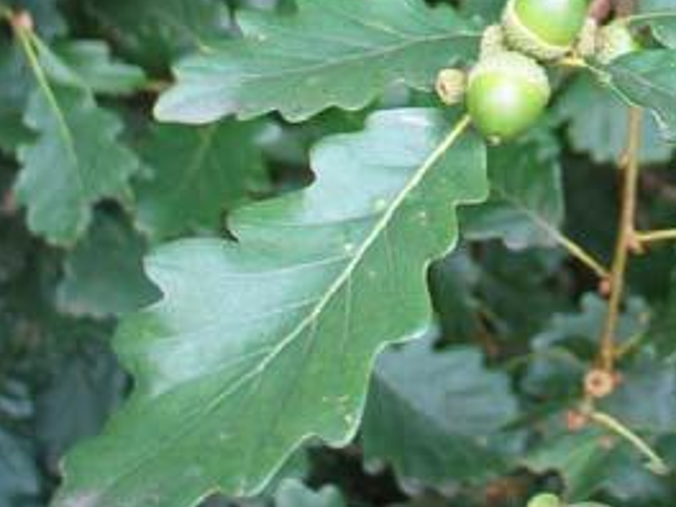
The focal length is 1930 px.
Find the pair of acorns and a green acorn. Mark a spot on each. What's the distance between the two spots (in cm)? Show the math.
Pair of acorns: at (526, 52), depth ≈ 38.6 cm
Green acorn: at (544, 16), depth ≈ 38.0 cm
Difference across the image ≈ 0.8 cm
Depth difference = 38.6 − 38.0 = 0.6 cm
Distance = √(difference across the image² + depth difference²) = √(0.8² + 0.6²) = 1.0 cm
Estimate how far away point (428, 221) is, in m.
0.374
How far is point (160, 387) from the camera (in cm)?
35.9
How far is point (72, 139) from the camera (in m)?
0.506
